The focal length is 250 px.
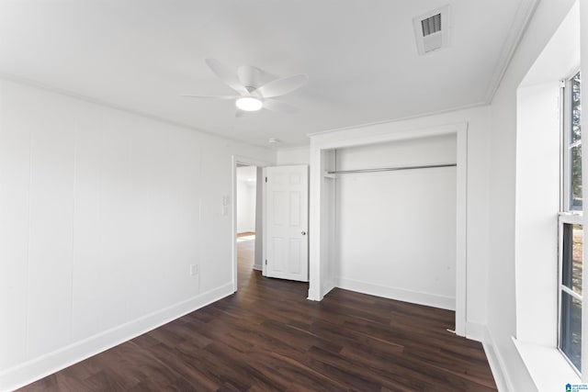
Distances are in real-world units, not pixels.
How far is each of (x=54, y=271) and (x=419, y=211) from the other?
4.05 metres

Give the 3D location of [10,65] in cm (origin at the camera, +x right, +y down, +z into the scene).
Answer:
(-199, -91, 173)

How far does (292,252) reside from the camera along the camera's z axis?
4.33 metres

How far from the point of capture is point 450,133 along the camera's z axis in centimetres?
272

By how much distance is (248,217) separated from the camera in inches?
436

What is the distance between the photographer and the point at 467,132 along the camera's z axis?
259 centimetres

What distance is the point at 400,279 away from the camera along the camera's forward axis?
3562mm

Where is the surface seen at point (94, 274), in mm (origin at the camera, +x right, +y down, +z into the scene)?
(-1909, 746, 2354)

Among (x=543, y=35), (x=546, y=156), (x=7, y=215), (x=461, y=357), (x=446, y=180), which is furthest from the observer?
(x=446, y=180)

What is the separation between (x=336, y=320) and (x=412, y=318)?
946 mm

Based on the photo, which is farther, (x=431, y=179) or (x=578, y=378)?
(x=431, y=179)

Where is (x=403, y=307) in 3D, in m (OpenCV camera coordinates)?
(1.48, 1.50, 3.31)

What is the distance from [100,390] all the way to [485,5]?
3474mm

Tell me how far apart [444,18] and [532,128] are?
85 centimetres

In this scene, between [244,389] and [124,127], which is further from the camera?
[124,127]

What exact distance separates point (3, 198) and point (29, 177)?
0.73 ft

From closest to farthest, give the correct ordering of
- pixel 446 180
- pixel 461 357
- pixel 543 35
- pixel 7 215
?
pixel 543 35 → pixel 7 215 → pixel 461 357 → pixel 446 180

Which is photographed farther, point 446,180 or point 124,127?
point 446,180

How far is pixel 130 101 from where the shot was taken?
7.80 feet

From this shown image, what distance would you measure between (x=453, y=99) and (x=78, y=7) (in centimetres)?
284

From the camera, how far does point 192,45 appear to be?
1512 millimetres

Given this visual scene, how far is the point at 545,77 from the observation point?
1369mm

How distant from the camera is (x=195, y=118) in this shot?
2.90 m
